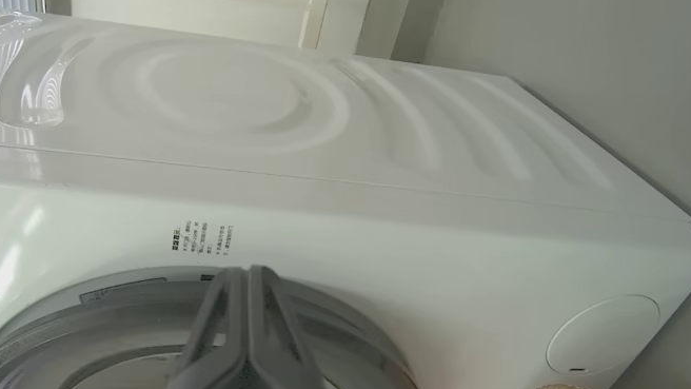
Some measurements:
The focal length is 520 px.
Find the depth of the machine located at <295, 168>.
45.3 cm from the camera.
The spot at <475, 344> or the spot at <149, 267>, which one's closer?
Should be the spot at <149, 267>.
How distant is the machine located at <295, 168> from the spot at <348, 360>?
Somewhere around 16.9 cm.
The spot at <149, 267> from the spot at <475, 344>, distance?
31.0 cm
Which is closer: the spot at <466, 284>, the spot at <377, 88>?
It looks like the spot at <466, 284> is nearer.
